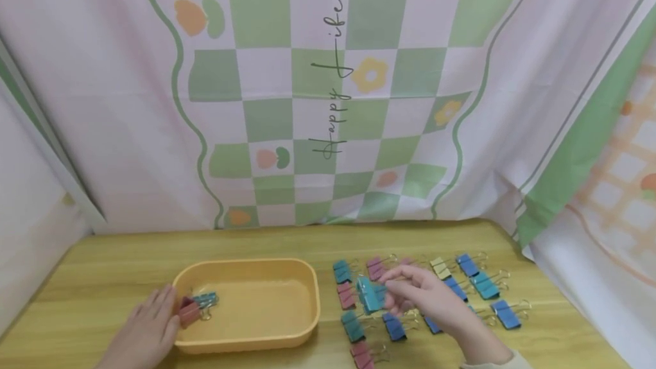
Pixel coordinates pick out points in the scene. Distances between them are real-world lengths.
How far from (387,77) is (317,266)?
1.386 feet

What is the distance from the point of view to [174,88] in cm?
48.2

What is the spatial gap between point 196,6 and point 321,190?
1.349ft

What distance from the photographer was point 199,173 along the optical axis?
1.985 ft

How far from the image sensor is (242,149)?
1.871 ft

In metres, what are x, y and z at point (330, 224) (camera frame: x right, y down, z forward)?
(0.006, 0.110, 0.759)

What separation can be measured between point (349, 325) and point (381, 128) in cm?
39.2

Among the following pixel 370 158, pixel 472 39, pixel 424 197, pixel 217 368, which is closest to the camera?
pixel 217 368

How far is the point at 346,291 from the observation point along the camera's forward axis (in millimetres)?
577

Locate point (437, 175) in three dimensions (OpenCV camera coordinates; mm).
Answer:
(234, -23, 668)

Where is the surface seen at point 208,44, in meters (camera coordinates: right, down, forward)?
(-0.174, -0.228, 0.446)

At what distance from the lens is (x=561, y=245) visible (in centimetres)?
65.0

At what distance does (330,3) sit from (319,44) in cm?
6.0

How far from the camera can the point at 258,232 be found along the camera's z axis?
0.72 m

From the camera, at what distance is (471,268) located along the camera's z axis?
25.23 inches

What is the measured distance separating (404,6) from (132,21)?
382 millimetres

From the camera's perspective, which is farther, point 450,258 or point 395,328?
point 450,258

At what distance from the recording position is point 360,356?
47.7 centimetres

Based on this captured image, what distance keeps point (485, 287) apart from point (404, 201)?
0.803 ft

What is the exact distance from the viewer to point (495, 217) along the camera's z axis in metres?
0.79

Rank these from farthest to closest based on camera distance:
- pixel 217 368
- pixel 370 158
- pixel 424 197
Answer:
pixel 424 197, pixel 370 158, pixel 217 368

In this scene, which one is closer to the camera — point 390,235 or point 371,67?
point 371,67

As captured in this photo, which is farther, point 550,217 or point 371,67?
point 550,217
